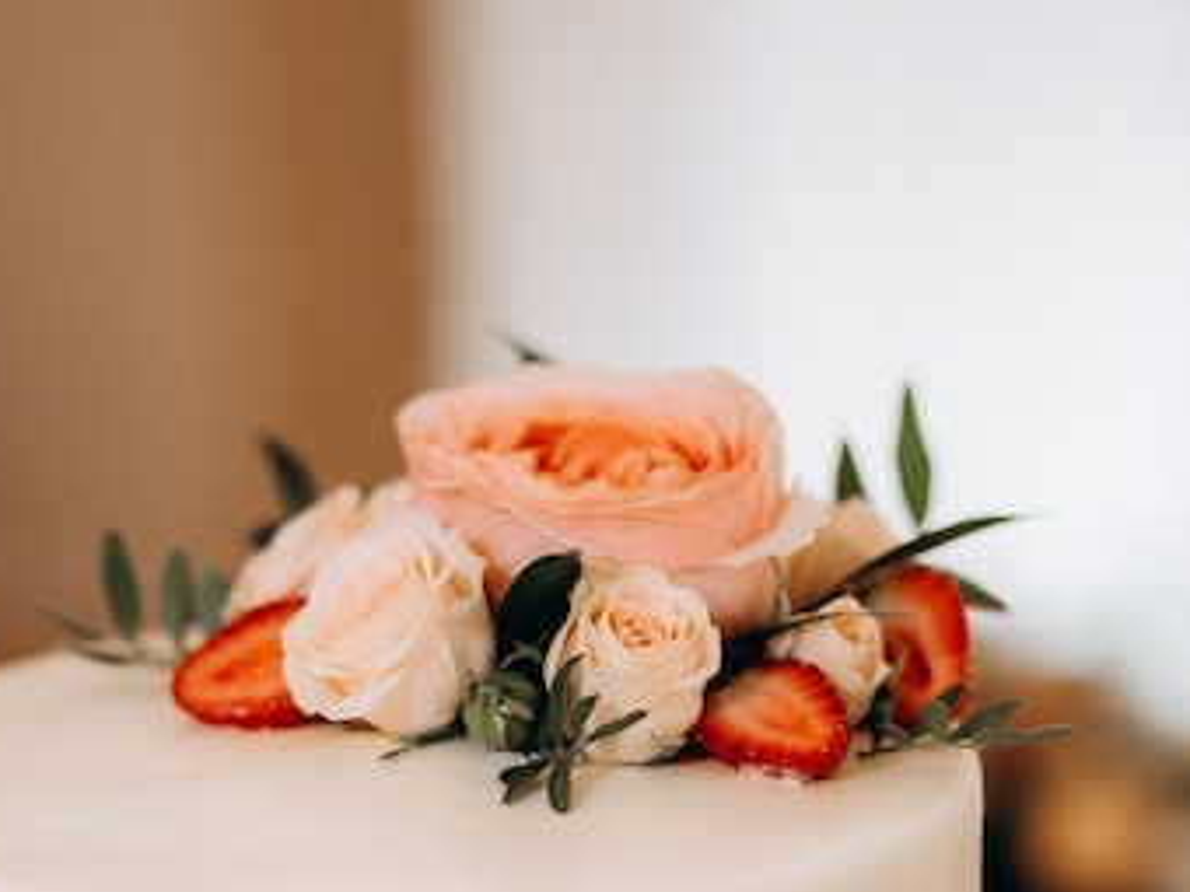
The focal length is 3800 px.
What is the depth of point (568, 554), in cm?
55.2
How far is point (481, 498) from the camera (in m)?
0.562
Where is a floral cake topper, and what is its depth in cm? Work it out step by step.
Pixel: (582, 592)
Endpoints: (50, 613), (995, 599)
Span in the image = √((995 − 50)² + (613 − 599)²) = 945 px
True span ≈ 14.0 cm
Depth = focal length × true span ÷ span in the image = 3800 × 14.0 ÷ 945 = 56.3 cm
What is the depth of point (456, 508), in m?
0.569
